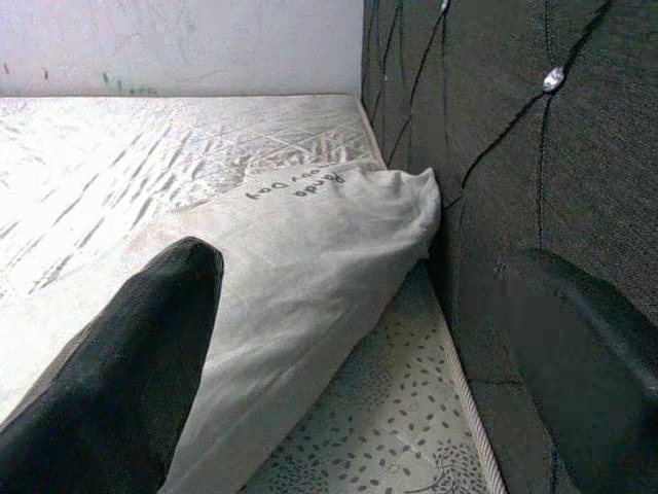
Relative to the camera, the spot at <510, 302> sits at a depth of 95 mm.
The spot at <211, 261> appears at a camera distance of 89 mm.
The image puts the spot at <12, 375> at a depth of 336 mm.
Of the spot at <301, 367> and the spot at <549, 295>, the one farther from the camera is the spot at <301, 367>.
The estimated depth of the spot at <555, 390> from the camera is 79 mm.
The image puts the spot at <359, 437> at a depth of 429 mm.
The spot at <12, 375> and the spot at <549, 295> sit about 406 mm from each other.
